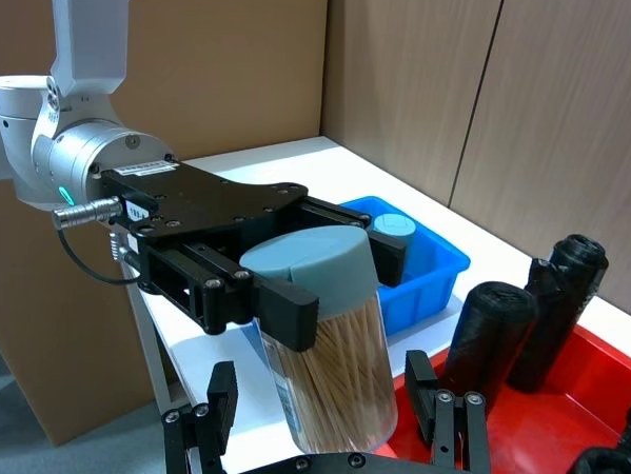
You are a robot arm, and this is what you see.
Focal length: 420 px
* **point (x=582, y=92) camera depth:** 0.50 m
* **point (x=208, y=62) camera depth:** 0.75 m
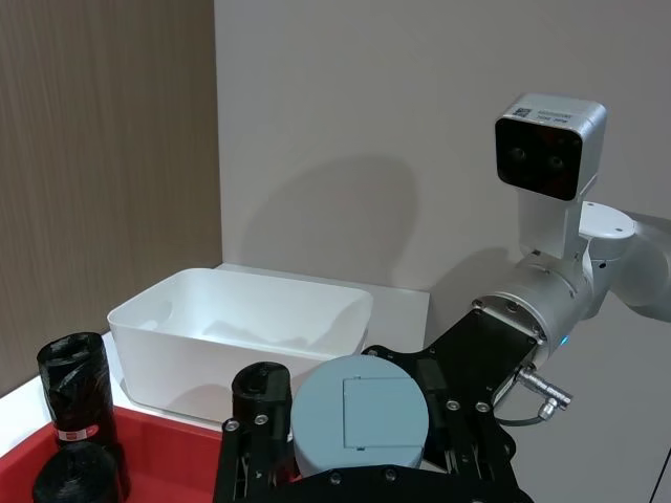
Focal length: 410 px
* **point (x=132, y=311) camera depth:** 0.52 m
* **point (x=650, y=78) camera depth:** 0.70 m
